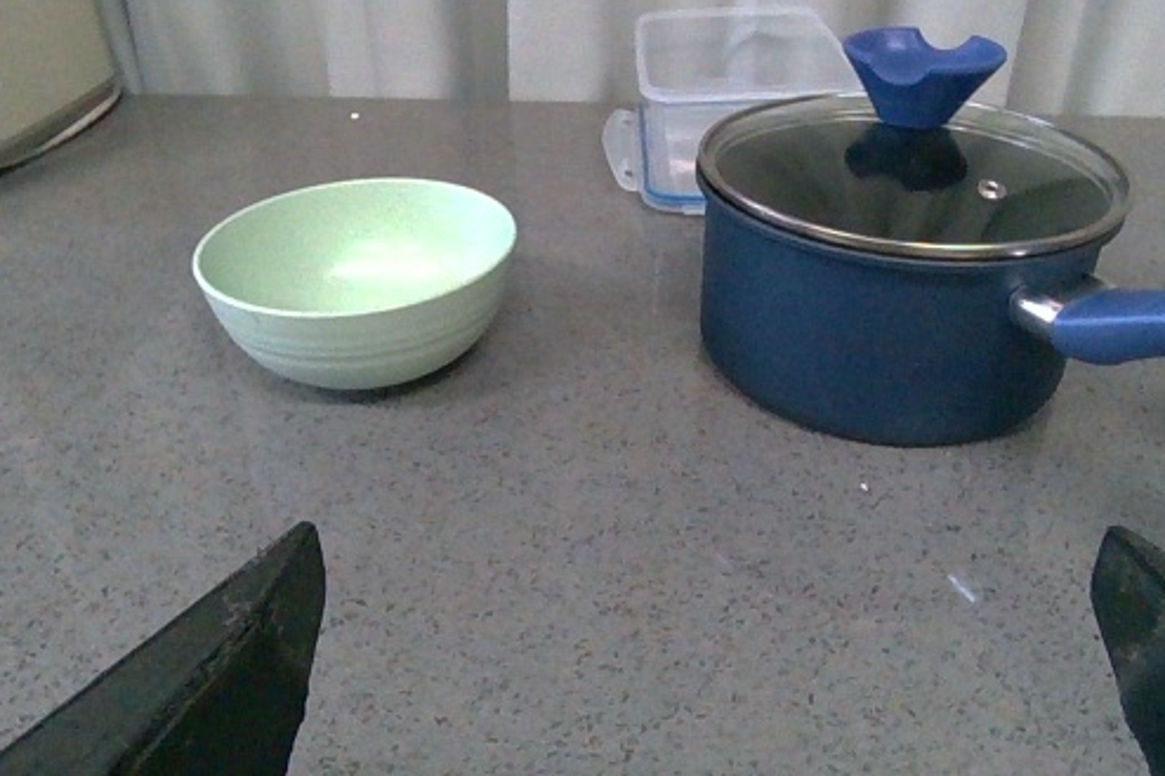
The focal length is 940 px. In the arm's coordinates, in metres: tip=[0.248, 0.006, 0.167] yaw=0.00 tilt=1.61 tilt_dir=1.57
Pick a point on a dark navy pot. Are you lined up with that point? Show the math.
Dark navy pot: at (906, 267)
Where the gripper would land if it went straight down: below the image
Error right in the image: about 0.090 m
Error up in the image: about 0.218 m
Image right, in the arm's axes = (cos(yaw), sin(yaw)) = (cos(0.00), sin(0.00)) = (1.000, 0.000)
Image up, in the arm's axes = (-sin(yaw), cos(yaw)) = (0.000, 1.000)
Move = error right * image right + error up * image up = 0.090 * (1.000, 0.000) + 0.218 * (0.000, 1.000) = (0.090, 0.218) m
Target = tip + move = (0.248, 0.006) + (0.090, 0.218) = (0.338, 0.224) m
Length of the move = sqrt(0.090^2 + 0.218^2) = 0.236 m
Lined up (within 0.02 m)? 0.236 >= 0.02, so no
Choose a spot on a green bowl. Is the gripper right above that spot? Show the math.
Green bowl: at (352, 279)
Where the gripper would land if it went straight down: below the image
Error right in the image: about -0.139 m
Error up in the image: about 0.340 m
Image right, in the arm's axes = (cos(yaw), sin(yaw)) = (cos(0.00), sin(0.00)) = (1.000, 0.000)
Image up, in the arm's axes = (-sin(yaw), cos(yaw)) = (0.000, 1.000)
Move = error right * image right + error up * image up = -0.139 * (1.000, 0.000) + 0.340 * (0.000, 1.000) = (-0.139, 0.340) m
Target = tip + move = (0.248, 0.006) + (-0.139, 0.340) = (0.109, 0.346) m
Length of the move = sqrt((-0.139)^2 + 0.340^2) = 0.367 m
Lined up (within 0.02 m)? 0.367 >= 0.02, so no
